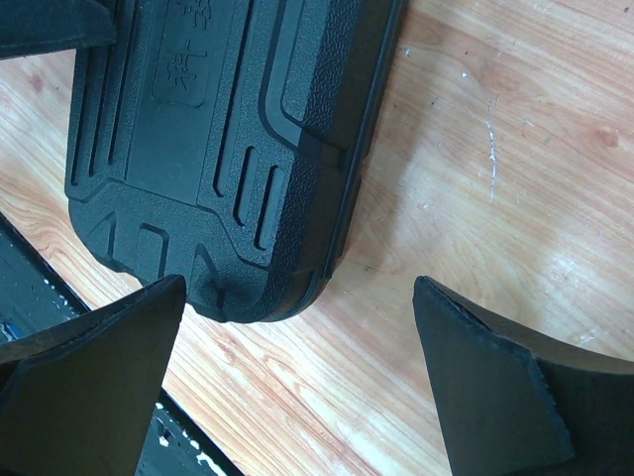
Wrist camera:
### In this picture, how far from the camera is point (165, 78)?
16.0 centimeters

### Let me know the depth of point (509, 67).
16.8 centimeters

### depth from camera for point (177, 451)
26.1 centimeters

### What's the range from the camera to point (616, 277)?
15.7 centimeters

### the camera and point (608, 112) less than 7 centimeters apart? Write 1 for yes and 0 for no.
0

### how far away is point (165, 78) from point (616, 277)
20.4 centimeters

